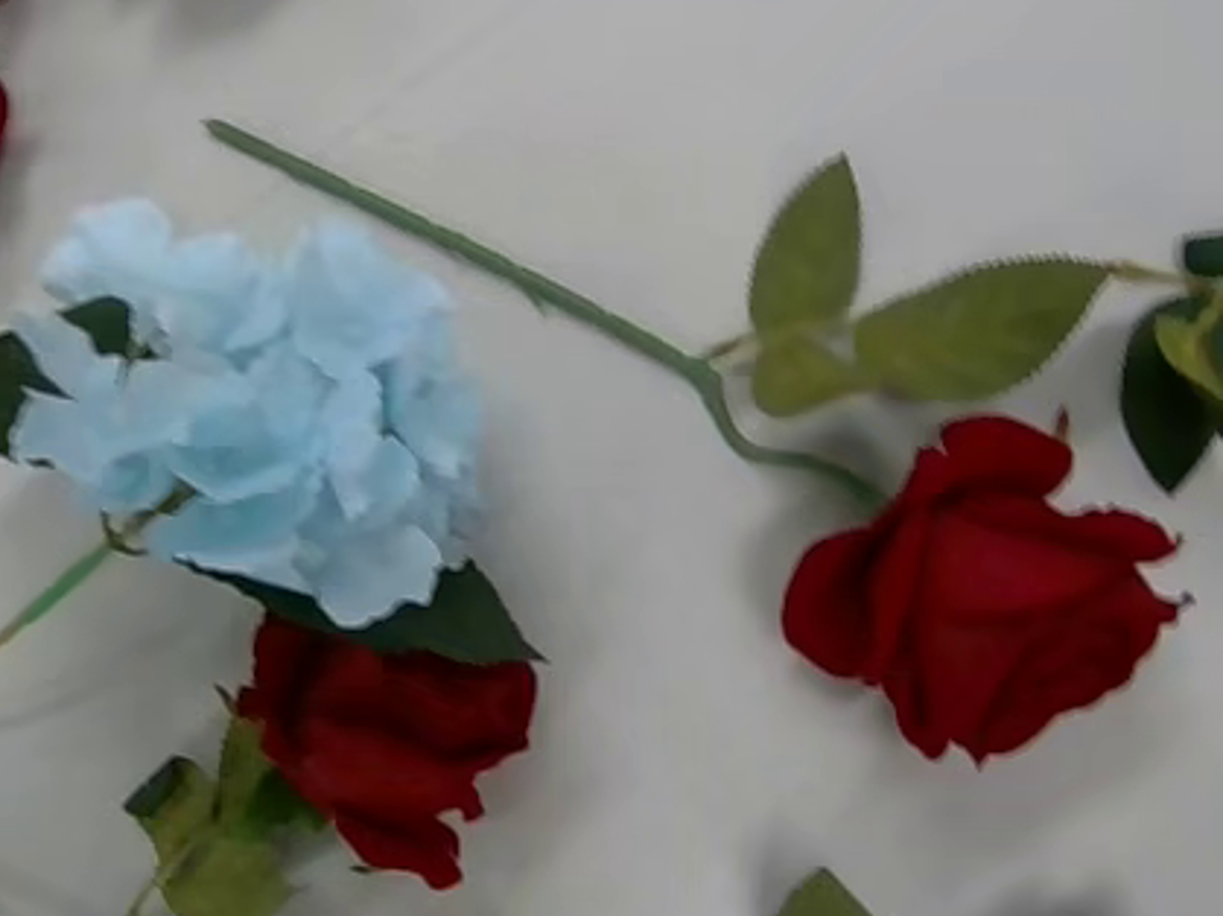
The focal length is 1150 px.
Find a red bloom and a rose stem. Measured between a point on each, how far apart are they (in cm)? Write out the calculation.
Red bloom: at (973, 605), depth ≈ 27.8 cm
Rose stem: at (710, 386), depth ≈ 36.2 cm
Difference across the image ≈ 7.9 cm
Depth difference = 36.2 - 27.8 = 8.4 cm
Distance = sqrt(difference across the image^2 + depth difference^2) = sqrt(7.9^2 + 8.4^2) = 11.5 cm
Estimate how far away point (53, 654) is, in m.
0.39
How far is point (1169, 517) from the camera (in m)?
0.33
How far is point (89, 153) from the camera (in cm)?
41.7
